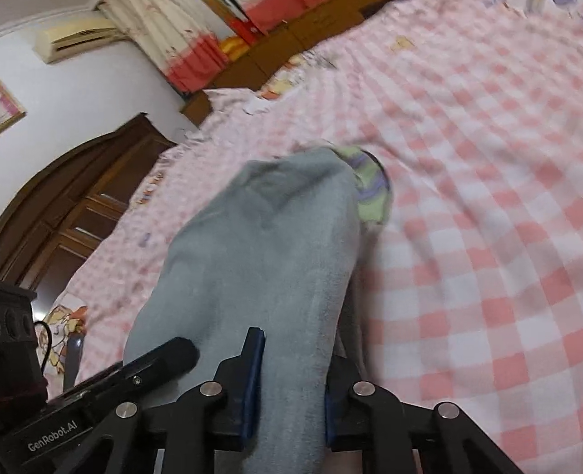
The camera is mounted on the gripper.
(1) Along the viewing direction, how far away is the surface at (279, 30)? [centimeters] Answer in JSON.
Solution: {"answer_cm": 169.6}
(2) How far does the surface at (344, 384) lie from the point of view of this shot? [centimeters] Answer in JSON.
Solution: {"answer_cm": 8.0}
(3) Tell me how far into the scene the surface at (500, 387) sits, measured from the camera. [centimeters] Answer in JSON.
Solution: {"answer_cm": 8.0}
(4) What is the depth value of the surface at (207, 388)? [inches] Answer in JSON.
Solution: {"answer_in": 2.9}
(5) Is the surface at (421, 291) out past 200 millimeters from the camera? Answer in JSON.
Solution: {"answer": false}
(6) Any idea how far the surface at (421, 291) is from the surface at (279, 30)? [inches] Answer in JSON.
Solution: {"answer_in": 88.1}
